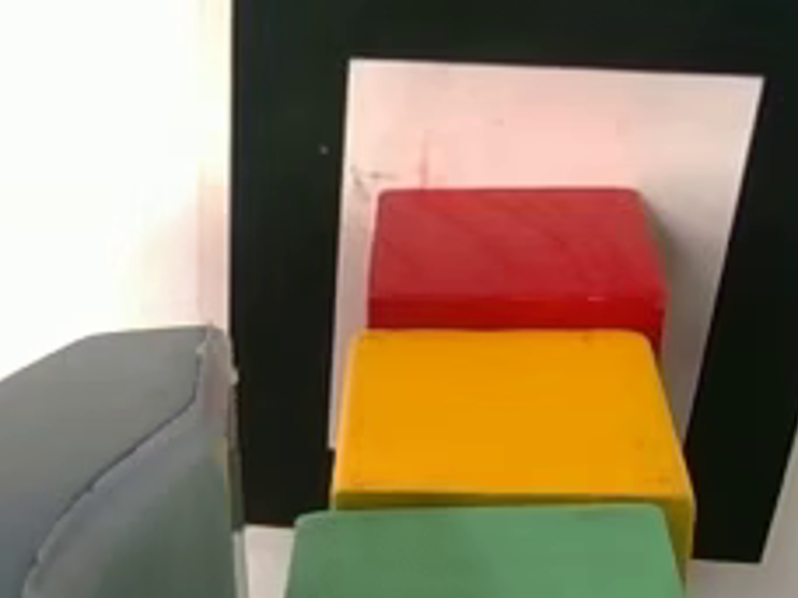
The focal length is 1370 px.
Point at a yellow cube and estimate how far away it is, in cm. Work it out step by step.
Position in the image: (453, 414)
Edges: (344, 404), (680, 452)
Size in the image = √((680 - 344)² + (452 - 404)²) = 339 px
Real size ≈ 4.0 cm
Depth = focal length · real size / size in the image = 1370 · 4.0 / 339 = 16.2 cm
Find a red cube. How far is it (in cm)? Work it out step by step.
Position in the image: (460, 257)
Edges: (375, 247), (658, 272)
Size in the image = √((658 - 375)² + (272 - 247)²) = 284 px
Real size ≈ 4.0 cm
Depth = focal length · real size / size in the image = 1370 · 4.0 / 284 = 19.3 cm
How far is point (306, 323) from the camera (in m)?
0.23
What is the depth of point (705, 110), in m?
0.20
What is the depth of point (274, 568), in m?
0.26
